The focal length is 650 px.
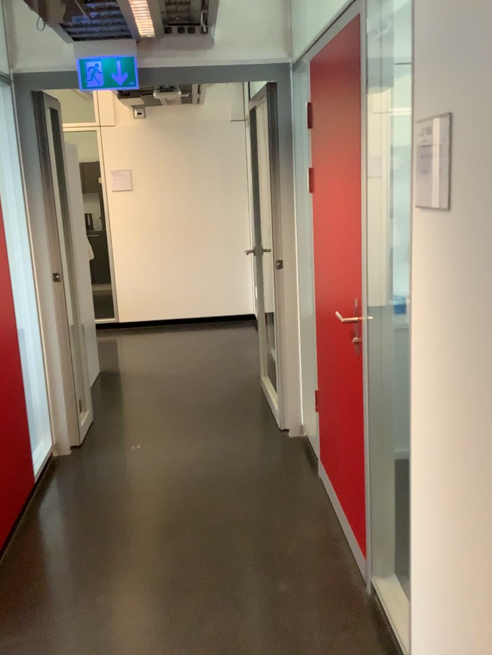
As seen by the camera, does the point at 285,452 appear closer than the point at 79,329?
Yes

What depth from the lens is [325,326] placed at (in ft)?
9.41

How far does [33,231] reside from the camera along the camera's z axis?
3.57m

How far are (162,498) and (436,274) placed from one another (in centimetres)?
220

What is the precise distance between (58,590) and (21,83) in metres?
2.58

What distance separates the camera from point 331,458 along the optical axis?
119 inches

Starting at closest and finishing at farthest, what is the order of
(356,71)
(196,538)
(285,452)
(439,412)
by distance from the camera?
(439,412), (356,71), (196,538), (285,452)

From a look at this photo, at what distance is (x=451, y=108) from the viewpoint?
54.9 inches

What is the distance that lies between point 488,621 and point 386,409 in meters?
0.98

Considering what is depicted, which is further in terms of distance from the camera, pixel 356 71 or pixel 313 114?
pixel 313 114

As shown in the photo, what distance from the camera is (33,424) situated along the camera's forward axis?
347 cm

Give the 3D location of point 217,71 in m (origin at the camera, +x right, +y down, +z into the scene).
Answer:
(-0.15, -1.39, 3.47)

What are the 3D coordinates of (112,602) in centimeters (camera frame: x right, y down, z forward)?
(-51, 106, 254)

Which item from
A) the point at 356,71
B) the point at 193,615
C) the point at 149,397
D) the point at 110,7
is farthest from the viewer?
the point at 149,397

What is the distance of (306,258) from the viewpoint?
3.60 metres

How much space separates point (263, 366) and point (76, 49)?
7.43ft

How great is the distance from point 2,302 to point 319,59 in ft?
5.57

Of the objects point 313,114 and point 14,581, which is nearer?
point 313,114

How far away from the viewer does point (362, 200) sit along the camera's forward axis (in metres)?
2.35

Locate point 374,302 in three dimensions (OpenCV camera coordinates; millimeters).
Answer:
(454, -91, 2307)

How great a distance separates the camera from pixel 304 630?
234 cm

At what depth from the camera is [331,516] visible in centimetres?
306

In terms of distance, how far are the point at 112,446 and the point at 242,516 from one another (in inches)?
48.4
